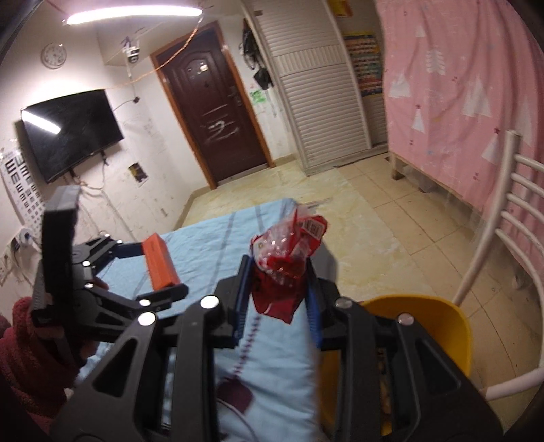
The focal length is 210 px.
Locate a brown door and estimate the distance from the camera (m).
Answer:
[211, 102], 2.149 m

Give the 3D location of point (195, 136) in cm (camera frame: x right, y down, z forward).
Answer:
(-98.9, -95.5, 232.5)

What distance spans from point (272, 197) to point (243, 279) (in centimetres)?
188.8

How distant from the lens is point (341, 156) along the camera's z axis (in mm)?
1974

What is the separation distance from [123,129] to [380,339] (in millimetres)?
2218

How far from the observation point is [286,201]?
35.7 centimetres

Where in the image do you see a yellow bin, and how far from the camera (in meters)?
(432, 323), 0.229 meters

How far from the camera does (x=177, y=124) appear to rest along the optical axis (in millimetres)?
2163

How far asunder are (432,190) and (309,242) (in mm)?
1510

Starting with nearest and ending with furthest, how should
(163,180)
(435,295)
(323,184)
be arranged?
(435,295)
(323,184)
(163,180)

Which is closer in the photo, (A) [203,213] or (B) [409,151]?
(B) [409,151]

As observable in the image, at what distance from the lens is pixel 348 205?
1.48 metres

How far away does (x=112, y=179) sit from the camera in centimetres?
125.9

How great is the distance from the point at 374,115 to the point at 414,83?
3.121ft

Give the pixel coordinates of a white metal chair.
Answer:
(493, 231)

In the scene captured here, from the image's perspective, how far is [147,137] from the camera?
1.89 metres

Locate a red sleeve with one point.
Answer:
(31, 347)

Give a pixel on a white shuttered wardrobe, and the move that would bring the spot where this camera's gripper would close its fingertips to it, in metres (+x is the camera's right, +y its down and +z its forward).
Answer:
(316, 85), offset (0.363, -1.180, 1.454)

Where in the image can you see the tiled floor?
(374, 221)

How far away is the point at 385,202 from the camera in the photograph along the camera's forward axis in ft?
4.48

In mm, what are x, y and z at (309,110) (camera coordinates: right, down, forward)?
(308, -933, 1707)

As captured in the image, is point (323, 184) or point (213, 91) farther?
point (213, 91)

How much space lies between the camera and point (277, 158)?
2.57m
